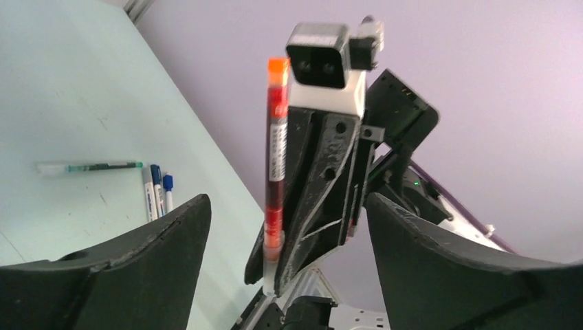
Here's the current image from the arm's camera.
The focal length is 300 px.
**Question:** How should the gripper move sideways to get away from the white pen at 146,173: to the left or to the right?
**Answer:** Right

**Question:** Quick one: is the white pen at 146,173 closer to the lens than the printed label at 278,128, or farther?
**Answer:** Farther

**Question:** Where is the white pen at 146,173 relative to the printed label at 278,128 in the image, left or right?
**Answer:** Left

